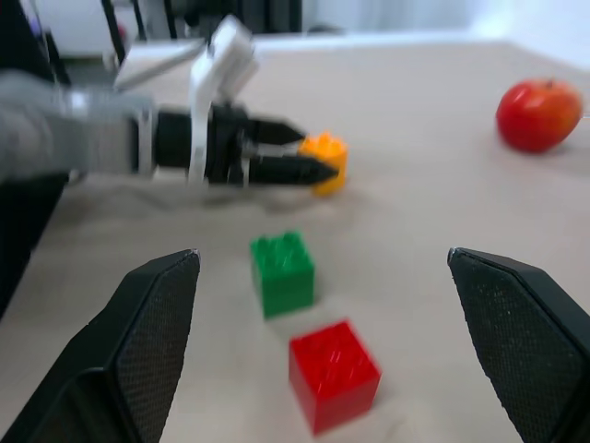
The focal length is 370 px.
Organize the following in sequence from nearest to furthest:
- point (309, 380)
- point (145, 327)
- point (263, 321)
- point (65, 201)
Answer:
1. point (145, 327)
2. point (309, 380)
3. point (263, 321)
4. point (65, 201)

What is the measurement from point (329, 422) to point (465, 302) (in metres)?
0.107

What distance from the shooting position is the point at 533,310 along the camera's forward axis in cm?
6.8

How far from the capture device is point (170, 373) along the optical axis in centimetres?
7.8

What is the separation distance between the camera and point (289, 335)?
0.217 metres

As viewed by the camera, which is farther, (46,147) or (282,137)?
(282,137)

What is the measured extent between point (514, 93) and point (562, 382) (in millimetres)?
414

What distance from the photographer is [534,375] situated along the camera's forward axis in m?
0.068

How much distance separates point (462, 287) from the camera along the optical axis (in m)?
0.095

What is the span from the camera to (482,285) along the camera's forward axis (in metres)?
0.086

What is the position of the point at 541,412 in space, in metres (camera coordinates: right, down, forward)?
(0.046, 0.035, 0.066)

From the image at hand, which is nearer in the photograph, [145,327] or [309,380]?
[145,327]

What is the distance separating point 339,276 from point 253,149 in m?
0.113

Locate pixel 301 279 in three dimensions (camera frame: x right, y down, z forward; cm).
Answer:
(0.7, 3.4, 21.4)

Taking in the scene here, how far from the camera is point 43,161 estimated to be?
0.248 m

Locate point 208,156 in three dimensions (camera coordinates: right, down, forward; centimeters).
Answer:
(-6.1, -4.8, 27.4)

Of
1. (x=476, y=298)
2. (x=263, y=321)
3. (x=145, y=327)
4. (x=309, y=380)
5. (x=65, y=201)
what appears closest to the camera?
(x=145, y=327)

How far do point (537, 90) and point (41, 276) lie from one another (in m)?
0.479

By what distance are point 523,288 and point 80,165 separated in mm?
278

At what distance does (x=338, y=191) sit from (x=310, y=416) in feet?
0.678

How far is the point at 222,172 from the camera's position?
284 mm

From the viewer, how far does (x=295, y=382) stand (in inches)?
7.01
